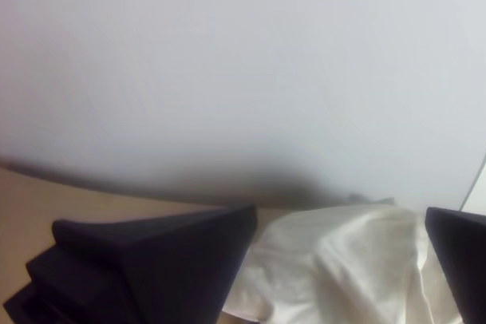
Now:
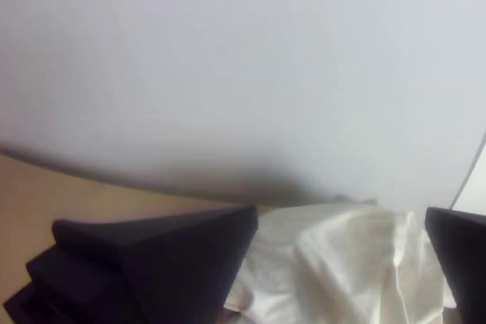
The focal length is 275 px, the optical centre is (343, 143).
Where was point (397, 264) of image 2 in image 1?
[421, 268]
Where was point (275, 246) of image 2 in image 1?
[293, 254]
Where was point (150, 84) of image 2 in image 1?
[153, 90]
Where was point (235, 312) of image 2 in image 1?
[253, 322]
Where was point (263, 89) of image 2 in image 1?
[271, 89]
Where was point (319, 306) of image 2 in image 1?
[342, 315]
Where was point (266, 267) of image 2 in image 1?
[285, 276]
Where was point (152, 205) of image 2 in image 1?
[162, 214]
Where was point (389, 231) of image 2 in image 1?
[410, 232]
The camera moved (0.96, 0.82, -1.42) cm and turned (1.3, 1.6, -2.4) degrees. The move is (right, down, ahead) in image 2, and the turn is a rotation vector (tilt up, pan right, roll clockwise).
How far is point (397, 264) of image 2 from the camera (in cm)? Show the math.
In image 1: (421, 268)
Lens distortion: too large to triangulate
Estimated depth ≈ 25.7 cm
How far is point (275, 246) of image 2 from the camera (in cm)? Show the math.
In image 1: (293, 254)
Lens distortion: too large to triangulate
Estimated depth ≈ 27.6 cm
